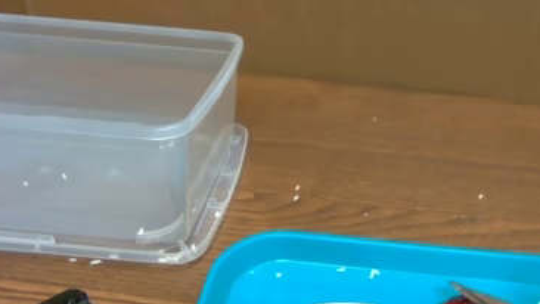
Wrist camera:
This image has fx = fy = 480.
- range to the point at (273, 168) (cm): 44
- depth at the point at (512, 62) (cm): 55
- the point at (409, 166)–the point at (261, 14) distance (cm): 28
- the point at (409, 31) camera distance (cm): 56
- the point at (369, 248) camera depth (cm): 33
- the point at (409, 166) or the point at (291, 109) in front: point at (409, 166)
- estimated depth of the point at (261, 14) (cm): 60
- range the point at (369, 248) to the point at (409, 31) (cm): 33
